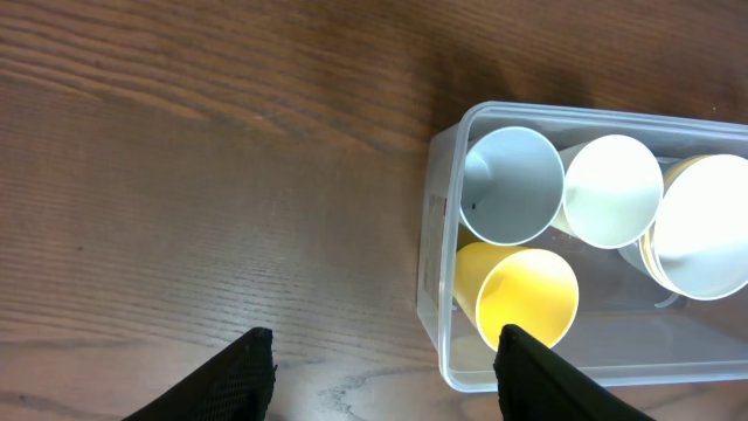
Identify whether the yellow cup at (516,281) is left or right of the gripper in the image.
right
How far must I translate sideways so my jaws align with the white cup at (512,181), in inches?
4.1 right
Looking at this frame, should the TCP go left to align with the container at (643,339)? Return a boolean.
False
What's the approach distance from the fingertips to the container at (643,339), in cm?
20.3
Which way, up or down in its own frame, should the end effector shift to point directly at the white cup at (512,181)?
down
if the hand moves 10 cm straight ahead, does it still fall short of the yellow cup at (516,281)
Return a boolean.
True
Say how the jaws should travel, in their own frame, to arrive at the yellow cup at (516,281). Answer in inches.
4.4 right / 4.4 down / 7.0 forward
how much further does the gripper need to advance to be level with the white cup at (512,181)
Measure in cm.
20.5
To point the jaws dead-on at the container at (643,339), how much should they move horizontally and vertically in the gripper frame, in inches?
10.2 right / 7.9 down
